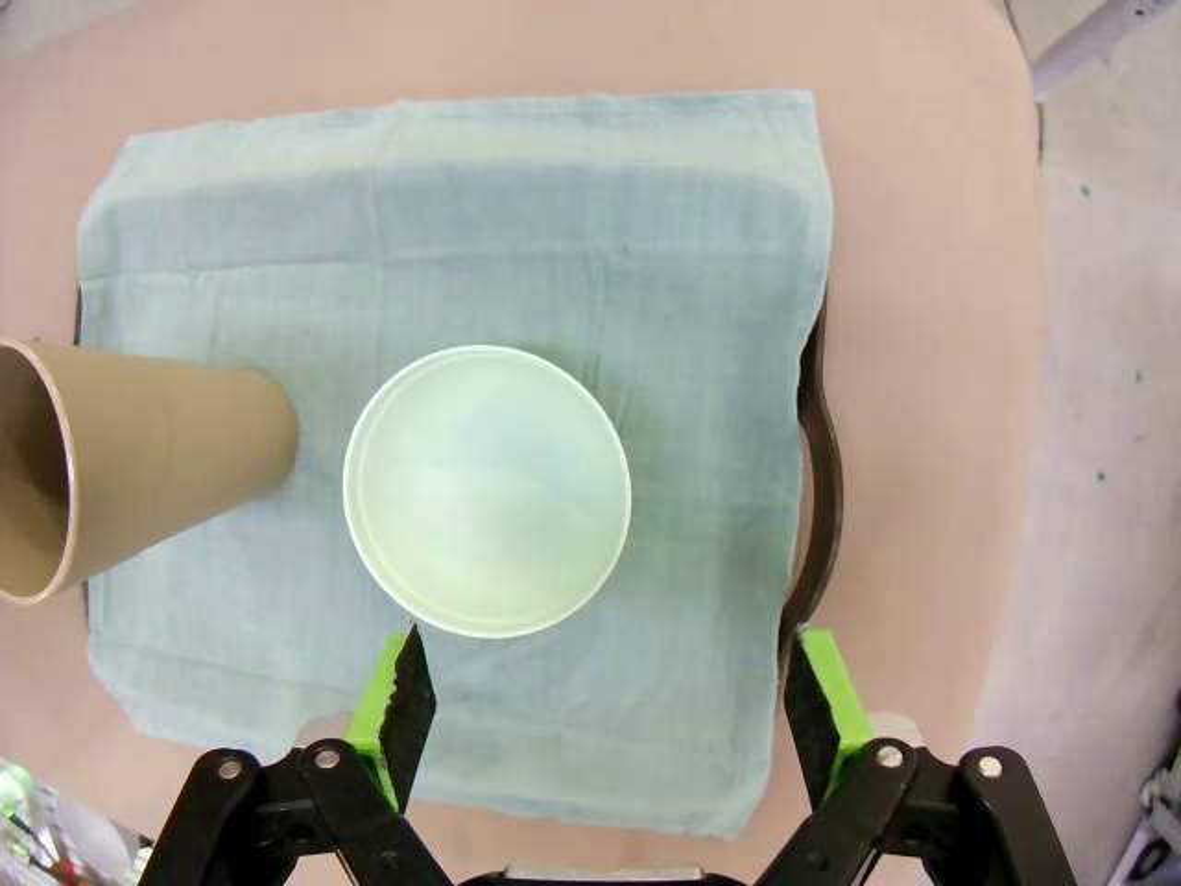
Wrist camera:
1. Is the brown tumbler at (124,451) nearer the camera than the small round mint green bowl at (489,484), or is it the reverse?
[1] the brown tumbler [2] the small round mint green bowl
[1] the brown tumbler
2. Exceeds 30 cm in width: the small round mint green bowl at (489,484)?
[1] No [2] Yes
[1] No
